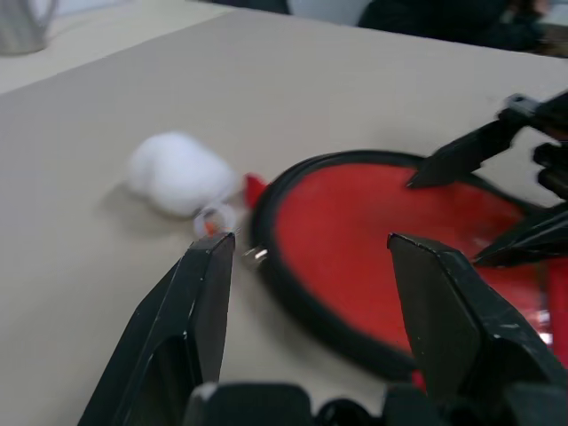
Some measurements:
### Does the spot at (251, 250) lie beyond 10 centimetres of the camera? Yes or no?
yes

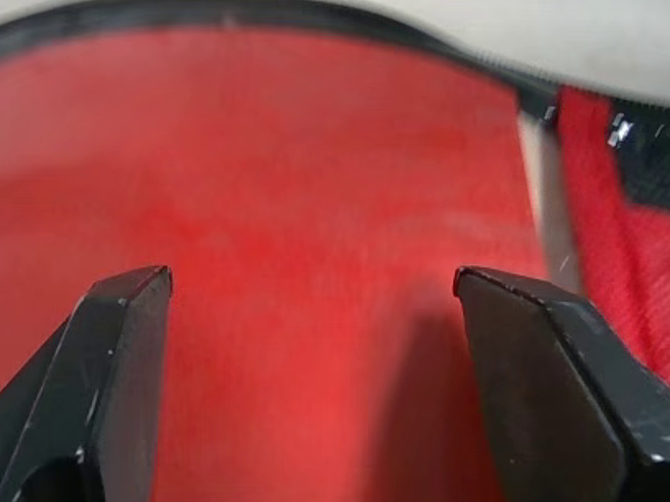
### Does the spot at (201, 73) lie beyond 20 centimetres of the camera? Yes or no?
no

